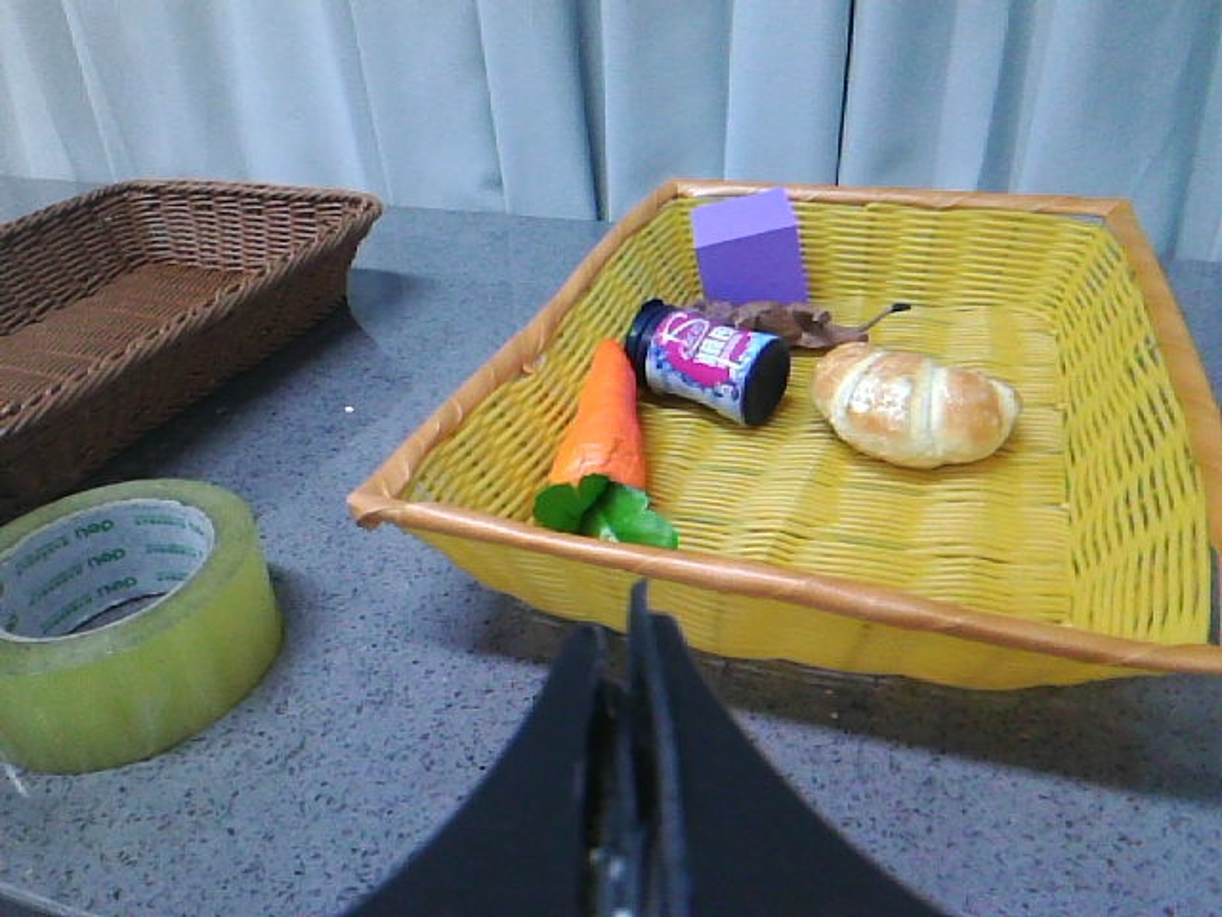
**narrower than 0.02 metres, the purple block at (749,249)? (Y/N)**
N

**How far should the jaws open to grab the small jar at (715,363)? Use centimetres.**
4.0 centimetres

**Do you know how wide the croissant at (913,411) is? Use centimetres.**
5.1 centimetres

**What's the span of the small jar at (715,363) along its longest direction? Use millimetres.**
88 millimetres

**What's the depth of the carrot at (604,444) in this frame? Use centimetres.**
39.9 centimetres

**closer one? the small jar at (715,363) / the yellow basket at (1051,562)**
the yellow basket

